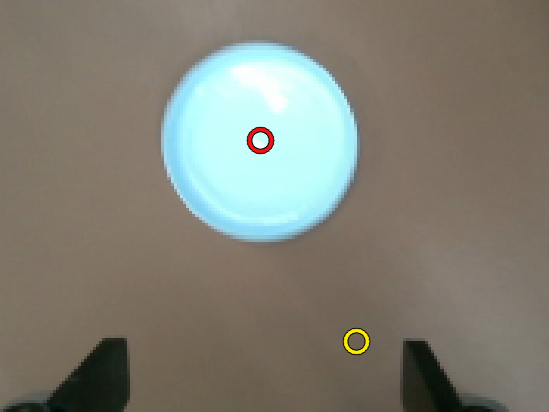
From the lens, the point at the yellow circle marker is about 478 mm away.
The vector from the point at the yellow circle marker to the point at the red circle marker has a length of 226 mm.
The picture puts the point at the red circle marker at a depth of 456 mm.
